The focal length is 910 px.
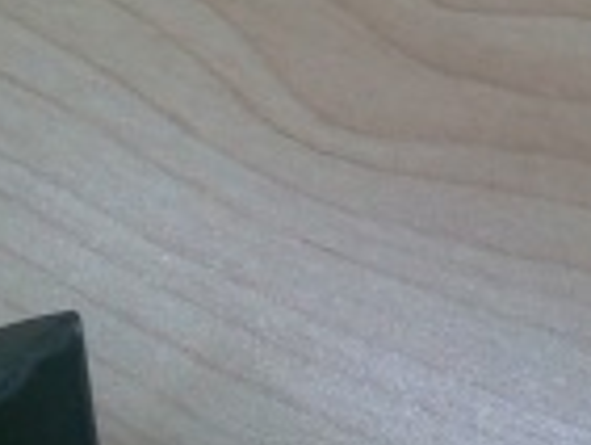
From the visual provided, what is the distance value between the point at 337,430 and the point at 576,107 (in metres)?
0.053

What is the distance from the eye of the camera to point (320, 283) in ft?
0.359

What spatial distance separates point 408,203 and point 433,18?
0.030 m

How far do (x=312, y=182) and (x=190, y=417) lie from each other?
33 millimetres

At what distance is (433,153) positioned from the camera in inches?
4.59

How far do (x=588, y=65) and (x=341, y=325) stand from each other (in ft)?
0.163

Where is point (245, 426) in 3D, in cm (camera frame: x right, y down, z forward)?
(-0.5, 2.3, 10.2)

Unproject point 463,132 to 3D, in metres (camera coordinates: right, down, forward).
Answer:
(0.022, -0.012, 0.118)

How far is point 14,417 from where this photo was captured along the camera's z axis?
7.2 cm

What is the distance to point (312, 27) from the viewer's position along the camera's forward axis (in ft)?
0.428

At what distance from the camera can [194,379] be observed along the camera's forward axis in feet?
0.347

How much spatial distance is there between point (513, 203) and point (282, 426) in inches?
1.53

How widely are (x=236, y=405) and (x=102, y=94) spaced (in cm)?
4.9

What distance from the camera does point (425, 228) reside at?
4.37 inches

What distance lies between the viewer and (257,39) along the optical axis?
0.131 metres

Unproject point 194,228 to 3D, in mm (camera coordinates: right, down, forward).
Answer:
(-12, 1, 116)

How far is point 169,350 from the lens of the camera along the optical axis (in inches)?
4.26

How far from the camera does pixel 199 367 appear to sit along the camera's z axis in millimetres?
107
